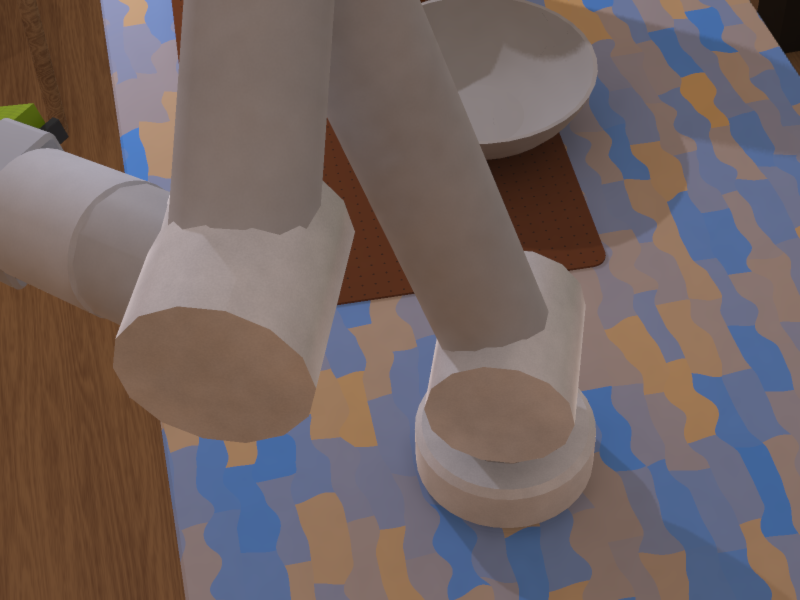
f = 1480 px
<question>From where this photo was taken, how far away is the point at (474,108)?</question>
<answer>42.7 inches</answer>
<question>Looking at this photo, is the point at (781,510) or the point at (174,51) farther from where the picture was taken?</question>
<answer>The point at (174,51)</answer>
<question>the point at (483,349) further from lens than the point at (716,263)
Answer yes or no.</question>
<answer>No</answer>
